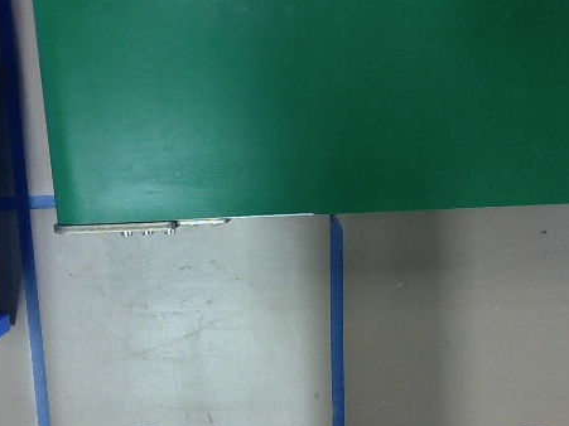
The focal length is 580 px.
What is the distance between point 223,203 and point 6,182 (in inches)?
7.40

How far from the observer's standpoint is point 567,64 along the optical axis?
0.365 m

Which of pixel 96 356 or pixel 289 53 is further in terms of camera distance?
pixel 96 356

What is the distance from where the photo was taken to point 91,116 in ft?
1.235

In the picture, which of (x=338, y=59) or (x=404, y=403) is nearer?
(x=338, y=59)

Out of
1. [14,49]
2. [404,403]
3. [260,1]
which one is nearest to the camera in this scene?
[260,1]

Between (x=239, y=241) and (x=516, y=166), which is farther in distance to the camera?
(x=239, y=241)

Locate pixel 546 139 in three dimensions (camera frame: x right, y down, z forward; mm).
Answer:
(167, -47, 371)

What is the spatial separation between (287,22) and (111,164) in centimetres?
14.3

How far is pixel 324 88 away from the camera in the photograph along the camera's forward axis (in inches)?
14.62

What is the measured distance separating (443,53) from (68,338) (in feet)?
1.157

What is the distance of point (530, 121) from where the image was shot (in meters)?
0.370

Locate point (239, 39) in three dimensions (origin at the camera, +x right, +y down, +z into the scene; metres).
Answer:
(-0.028, -0.108, 0.369)

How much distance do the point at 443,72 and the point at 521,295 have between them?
0.198 meters

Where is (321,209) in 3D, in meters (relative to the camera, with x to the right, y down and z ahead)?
(0.024, -0.002, 0.379)

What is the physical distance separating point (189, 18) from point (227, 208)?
0.120 meters

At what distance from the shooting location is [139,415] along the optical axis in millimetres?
476

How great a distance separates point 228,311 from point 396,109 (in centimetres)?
20.6

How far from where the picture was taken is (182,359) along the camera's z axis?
18.49 inches

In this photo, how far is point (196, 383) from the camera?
18.58 inches

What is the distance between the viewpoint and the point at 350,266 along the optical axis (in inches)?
17.97

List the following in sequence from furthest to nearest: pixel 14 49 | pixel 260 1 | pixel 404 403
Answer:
pixel 404 403, pixel 14 49, pixel 260 1

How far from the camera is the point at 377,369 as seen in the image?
467 mm
